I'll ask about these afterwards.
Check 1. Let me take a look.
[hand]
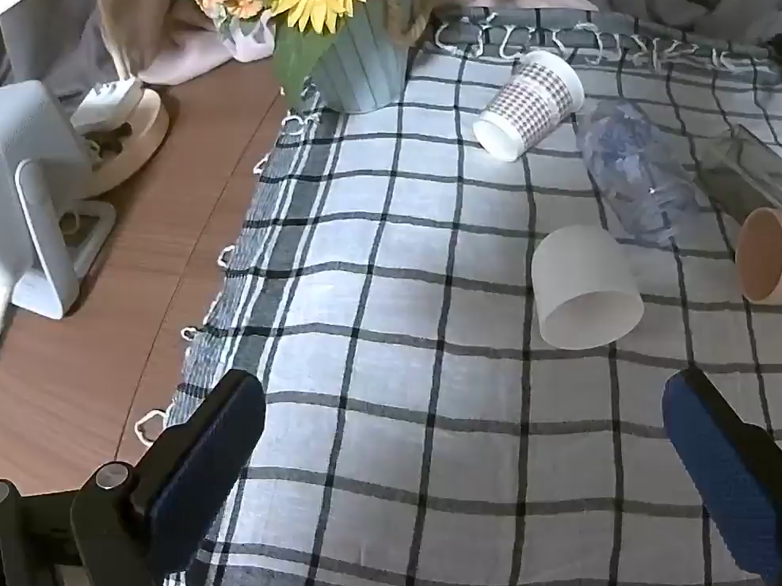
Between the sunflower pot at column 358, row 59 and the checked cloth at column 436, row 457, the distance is 0.358m.
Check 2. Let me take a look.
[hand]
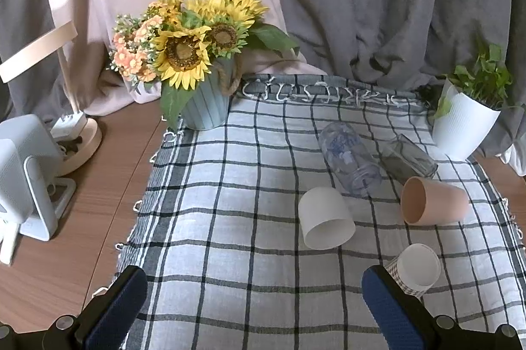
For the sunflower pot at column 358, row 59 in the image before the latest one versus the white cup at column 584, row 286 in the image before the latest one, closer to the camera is the white cup.
